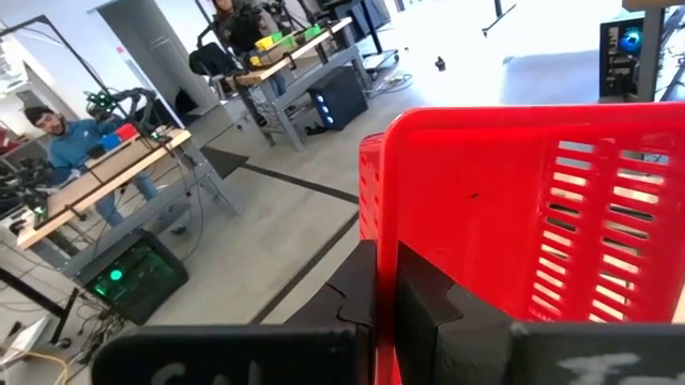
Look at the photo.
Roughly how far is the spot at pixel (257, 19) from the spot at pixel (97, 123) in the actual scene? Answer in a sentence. The estimated distance from the spot at pixel (97, 123) to the spot at pixel (257, 19) is 1.68 m.
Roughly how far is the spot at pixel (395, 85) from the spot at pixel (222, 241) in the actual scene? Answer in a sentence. The estimated distance from the spot at pixel (222, 241) to the spot at pixel (395, 85) is 2.51 m.
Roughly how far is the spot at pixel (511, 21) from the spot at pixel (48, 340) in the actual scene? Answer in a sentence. The estimated distance from the spot at pixel (48, 340) to the spot at pixel (511, 21) is 5.37 m.
